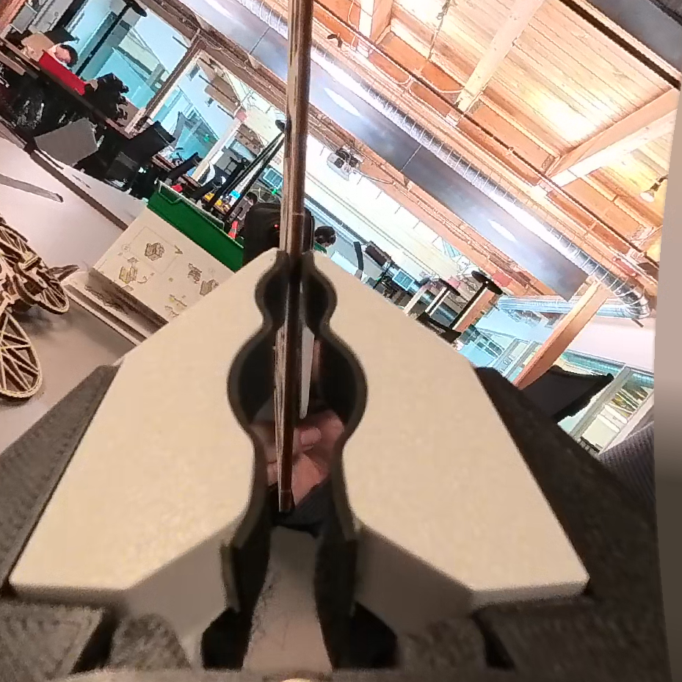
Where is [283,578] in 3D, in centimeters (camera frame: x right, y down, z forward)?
(-3.0, 11.6, 29.5)

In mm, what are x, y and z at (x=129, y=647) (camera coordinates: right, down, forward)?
(-21, 30, 59)

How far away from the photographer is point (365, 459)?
8.1 centimetres

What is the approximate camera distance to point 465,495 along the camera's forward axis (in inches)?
3.02

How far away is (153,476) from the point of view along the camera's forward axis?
76mm

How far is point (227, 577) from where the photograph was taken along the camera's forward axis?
0.069m

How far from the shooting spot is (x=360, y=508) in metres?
0.074

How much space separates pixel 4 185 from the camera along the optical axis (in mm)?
577

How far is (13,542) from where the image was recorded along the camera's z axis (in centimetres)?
6.7

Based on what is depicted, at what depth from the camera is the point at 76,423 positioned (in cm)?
8.3

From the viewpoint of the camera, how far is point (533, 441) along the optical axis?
85 mm
